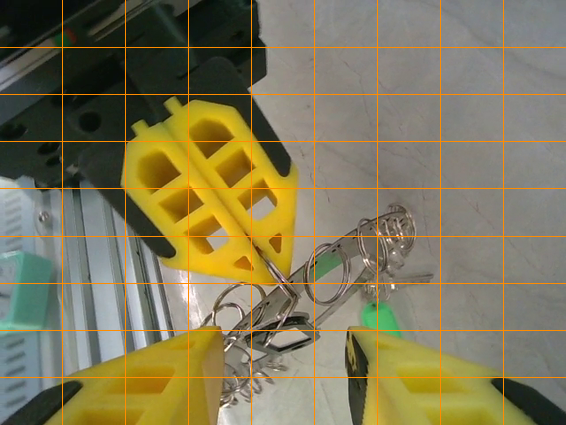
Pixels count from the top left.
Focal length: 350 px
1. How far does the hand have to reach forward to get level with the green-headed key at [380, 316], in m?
0.113 metres
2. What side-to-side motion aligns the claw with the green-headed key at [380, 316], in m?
right 0.067 metres
